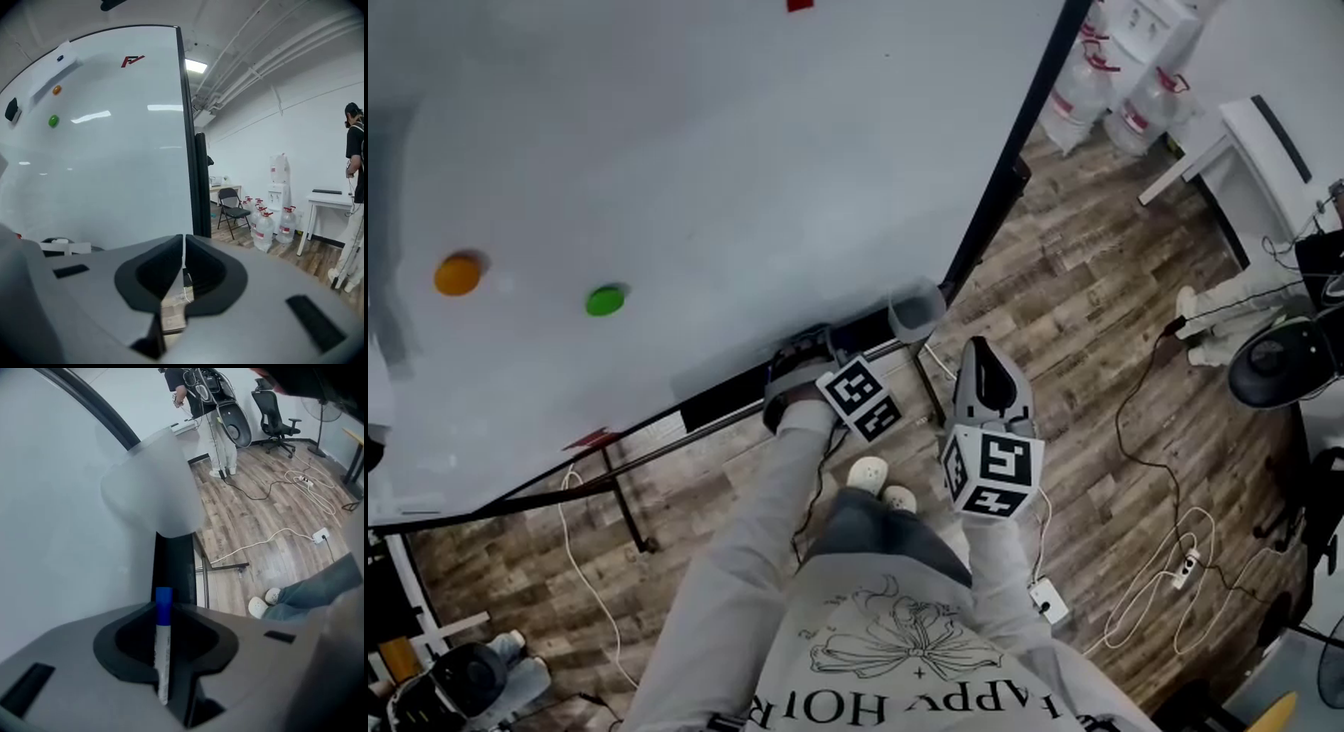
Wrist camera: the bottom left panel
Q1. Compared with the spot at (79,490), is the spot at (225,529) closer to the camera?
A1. no

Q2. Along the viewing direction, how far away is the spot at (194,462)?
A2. 1.805 m or so.

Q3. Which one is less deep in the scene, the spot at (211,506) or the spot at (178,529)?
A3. The spot at (178,529) is closer.

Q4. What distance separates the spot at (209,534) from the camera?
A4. Looks like 1.117 m.

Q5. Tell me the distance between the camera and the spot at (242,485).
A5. Somewhere near 1.181 m.

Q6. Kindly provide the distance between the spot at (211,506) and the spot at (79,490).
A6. I'd say 1.344 m.

